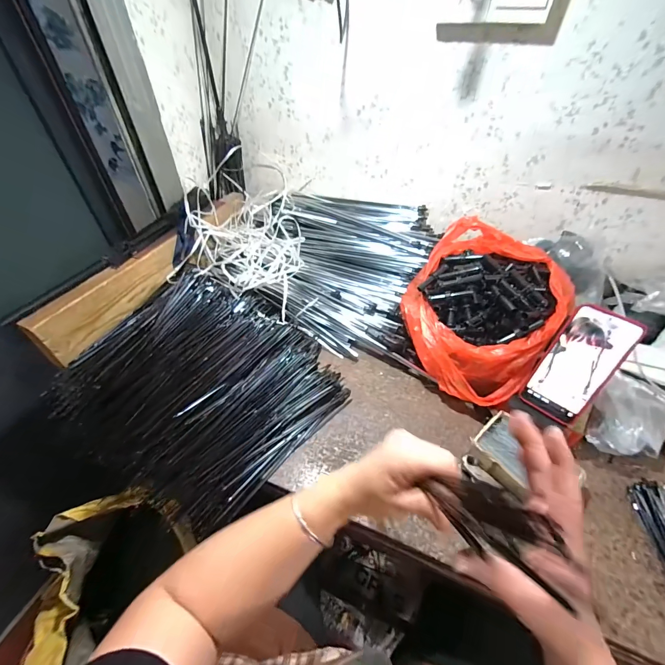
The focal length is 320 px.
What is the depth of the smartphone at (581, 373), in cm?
45.1
